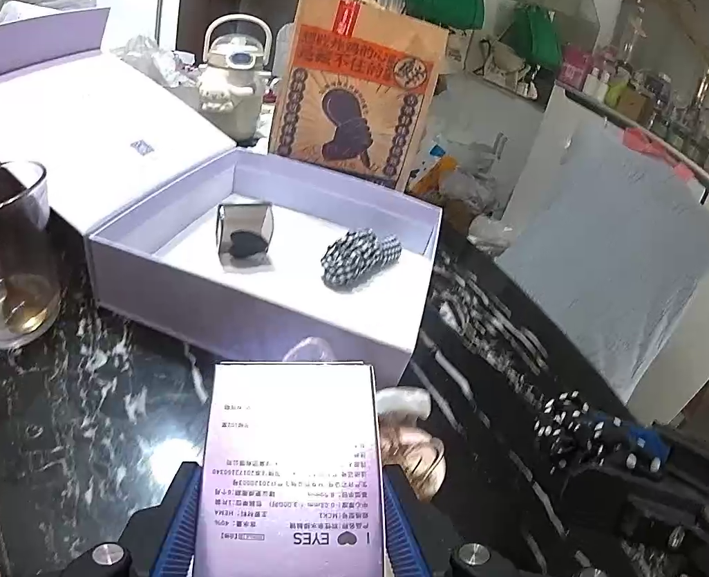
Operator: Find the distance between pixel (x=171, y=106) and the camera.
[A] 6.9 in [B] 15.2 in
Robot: B
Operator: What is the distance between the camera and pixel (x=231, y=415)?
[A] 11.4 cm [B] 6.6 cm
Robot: A
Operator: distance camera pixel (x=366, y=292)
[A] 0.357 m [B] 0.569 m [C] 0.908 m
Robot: A
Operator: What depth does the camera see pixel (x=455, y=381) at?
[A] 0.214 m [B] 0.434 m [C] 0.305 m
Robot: C
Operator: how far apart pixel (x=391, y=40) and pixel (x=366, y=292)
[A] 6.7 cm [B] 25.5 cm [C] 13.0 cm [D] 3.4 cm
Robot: B
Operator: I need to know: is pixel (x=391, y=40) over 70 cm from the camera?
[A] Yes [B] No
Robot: B
